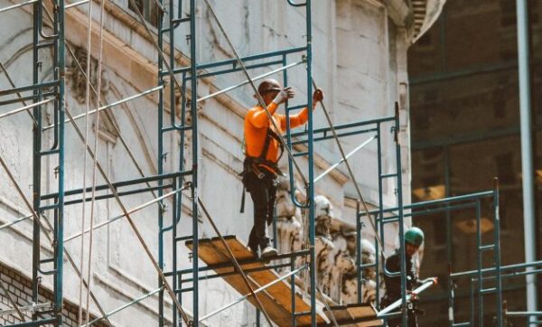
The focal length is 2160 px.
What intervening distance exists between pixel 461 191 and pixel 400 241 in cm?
2985

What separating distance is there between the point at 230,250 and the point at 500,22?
107ft

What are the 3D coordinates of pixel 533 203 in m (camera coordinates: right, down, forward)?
(6.10, 0.93, 50.19)

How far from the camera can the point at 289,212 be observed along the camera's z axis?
88.8 feet

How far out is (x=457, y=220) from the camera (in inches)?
2052

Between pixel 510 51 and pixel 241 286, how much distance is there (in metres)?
31.1

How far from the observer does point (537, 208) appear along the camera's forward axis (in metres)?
50.2

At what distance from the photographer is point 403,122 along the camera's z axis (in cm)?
3328

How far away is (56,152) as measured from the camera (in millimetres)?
18734

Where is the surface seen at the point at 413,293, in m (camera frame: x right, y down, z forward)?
(1.52, 1.39, 23.12)

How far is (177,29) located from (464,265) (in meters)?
26.5

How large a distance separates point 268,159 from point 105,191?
89.1 inches

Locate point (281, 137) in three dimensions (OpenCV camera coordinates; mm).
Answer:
(101, -250, 21000)

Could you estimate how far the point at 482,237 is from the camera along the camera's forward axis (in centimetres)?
5094

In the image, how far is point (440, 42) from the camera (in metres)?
53.5

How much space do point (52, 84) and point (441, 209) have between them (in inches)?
284

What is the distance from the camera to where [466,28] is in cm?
5334

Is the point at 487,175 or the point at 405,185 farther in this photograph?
the point at 487,175

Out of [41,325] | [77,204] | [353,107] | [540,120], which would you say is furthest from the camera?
[540,120]

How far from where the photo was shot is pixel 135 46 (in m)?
24.2

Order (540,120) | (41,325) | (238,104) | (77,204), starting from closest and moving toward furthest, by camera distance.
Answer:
(41,325)
(77,204)
(238,104)
(540,120)

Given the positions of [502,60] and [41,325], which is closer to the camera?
[41,325]

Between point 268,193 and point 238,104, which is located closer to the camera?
point 268,193
